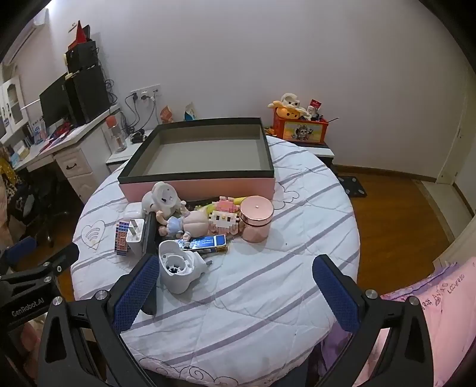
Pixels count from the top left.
Guess the length of the rose-gold jar.
A. 14 cm
B. 3 cm
C. 6 cm
C
6 cm of clearance, enough for the rose-gold jar?
A. No
B. Yes
B
Say which is nearer to the lens: the toy box at <205, 159> or the blue lighter box at <204, 245>.
A. the blue lighter box
B. the toy box
A
